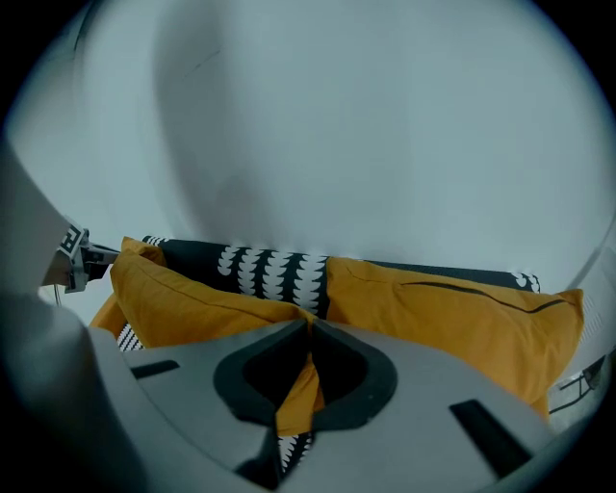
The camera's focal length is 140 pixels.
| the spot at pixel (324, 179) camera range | 183 mm. |
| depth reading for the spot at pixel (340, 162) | 164 mm. |
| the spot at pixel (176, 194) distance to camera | 286 mm. |
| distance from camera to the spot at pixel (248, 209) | 250 mm. |
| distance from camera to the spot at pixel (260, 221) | 260 mm. |
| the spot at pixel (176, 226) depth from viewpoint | 372 mm. |
